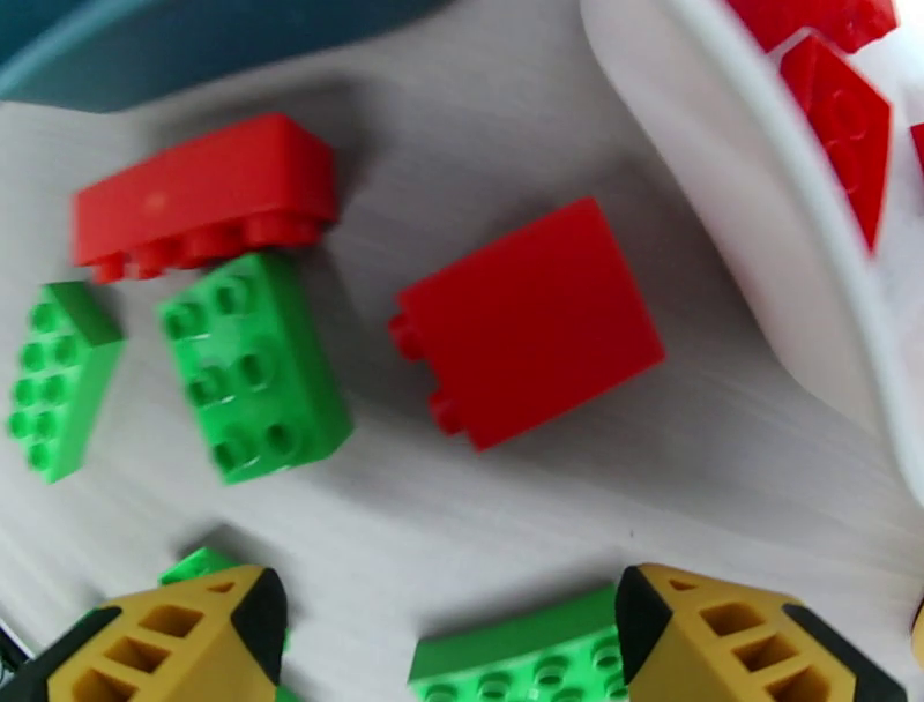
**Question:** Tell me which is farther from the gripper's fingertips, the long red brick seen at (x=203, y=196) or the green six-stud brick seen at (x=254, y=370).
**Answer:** The long red brick.

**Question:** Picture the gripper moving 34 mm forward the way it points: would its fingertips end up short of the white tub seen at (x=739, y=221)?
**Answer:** No.

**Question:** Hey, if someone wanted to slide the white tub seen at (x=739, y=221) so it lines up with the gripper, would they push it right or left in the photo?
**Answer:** Left.

